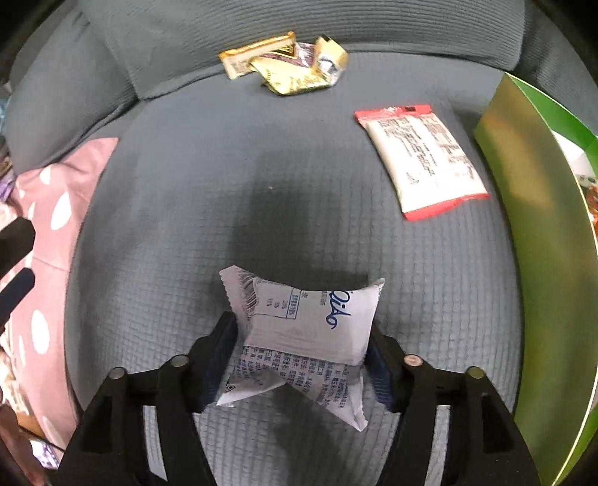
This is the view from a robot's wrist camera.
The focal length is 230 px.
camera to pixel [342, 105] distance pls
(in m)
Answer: 0.163
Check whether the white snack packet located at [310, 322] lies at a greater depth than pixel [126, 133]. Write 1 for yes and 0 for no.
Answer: 0
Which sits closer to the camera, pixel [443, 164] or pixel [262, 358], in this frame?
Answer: pixel [262, 358]
